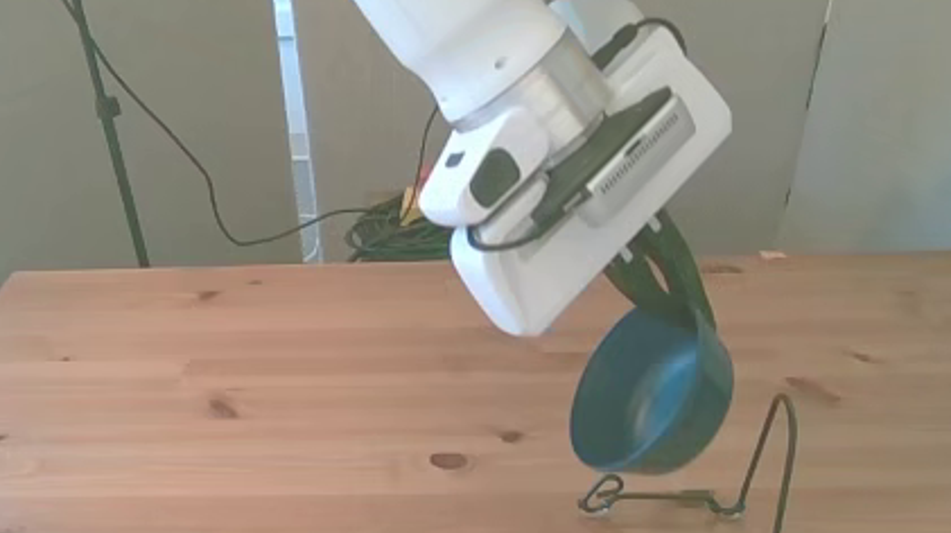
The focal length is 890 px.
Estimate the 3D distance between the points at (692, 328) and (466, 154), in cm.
18.9
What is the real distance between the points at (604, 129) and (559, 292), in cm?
9.8
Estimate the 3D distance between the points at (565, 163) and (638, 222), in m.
0.07
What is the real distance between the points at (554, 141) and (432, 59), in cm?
8.0
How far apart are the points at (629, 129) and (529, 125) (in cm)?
8.2
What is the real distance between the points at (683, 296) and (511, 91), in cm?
18.4
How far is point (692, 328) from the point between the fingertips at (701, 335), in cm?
2.0
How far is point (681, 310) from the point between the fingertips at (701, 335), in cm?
3.3
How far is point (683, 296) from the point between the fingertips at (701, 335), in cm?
3.6
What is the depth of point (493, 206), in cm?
49.1
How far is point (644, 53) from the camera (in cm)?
54.0
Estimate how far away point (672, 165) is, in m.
0.54
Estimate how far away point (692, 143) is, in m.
0.55
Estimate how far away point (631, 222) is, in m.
0.54
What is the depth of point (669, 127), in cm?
53.9
